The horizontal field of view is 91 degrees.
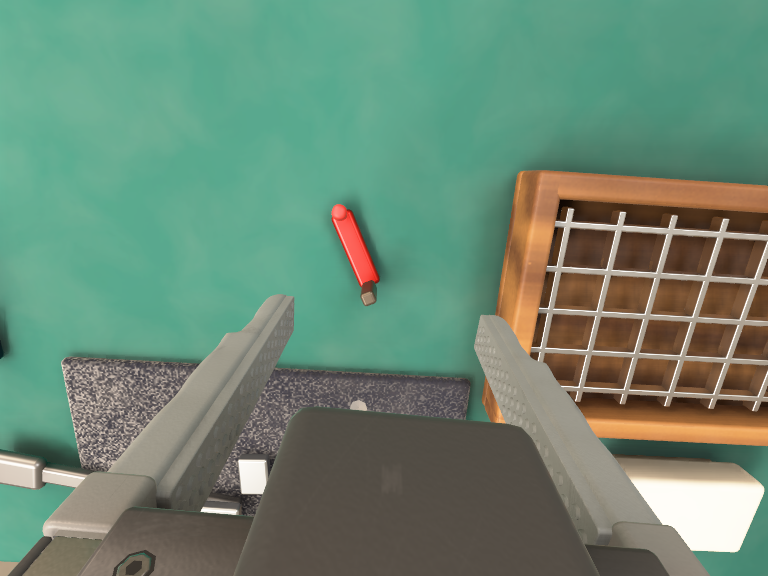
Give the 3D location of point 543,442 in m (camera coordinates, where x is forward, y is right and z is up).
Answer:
(0.098, 0.041, -0.040)

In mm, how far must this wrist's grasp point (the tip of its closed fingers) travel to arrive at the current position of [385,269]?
83

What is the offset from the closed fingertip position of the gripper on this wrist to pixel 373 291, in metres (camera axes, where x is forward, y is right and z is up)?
(0.045, -0.007, 0.013)

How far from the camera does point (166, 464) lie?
0.248 feet

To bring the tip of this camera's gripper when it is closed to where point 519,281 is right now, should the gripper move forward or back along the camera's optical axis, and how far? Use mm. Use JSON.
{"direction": "forward", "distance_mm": 46}

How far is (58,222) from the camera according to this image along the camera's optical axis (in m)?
0.24

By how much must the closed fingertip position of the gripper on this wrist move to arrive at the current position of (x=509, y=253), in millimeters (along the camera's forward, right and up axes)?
(65, 76, 36)

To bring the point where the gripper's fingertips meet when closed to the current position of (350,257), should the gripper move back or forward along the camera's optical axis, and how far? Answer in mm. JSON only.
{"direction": "forward", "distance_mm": 68}

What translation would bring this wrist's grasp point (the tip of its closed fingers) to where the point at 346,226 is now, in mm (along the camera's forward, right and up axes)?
(62, -24, 52)

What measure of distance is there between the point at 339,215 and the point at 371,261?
3.5 centimetres

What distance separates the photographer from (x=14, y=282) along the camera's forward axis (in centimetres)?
24.7

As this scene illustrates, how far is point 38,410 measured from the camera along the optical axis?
274mm

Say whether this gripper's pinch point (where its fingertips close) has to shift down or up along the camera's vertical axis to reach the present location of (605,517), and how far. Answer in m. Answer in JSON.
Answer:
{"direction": "down", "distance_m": 0.030}

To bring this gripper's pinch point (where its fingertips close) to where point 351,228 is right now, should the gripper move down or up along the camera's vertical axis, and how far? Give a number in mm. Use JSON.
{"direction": "up", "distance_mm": 51}

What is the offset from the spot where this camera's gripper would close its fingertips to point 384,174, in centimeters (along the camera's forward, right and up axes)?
(6.1, -0.1, 8.4)

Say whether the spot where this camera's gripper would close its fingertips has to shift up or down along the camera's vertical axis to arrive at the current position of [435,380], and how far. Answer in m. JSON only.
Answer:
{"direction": "down", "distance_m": 0.049}

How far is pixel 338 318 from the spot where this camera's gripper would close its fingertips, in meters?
0.09

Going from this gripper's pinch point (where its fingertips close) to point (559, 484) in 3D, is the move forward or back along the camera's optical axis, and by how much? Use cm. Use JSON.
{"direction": "back", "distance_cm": 8.1}

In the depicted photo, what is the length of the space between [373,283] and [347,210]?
4.7 centimetres
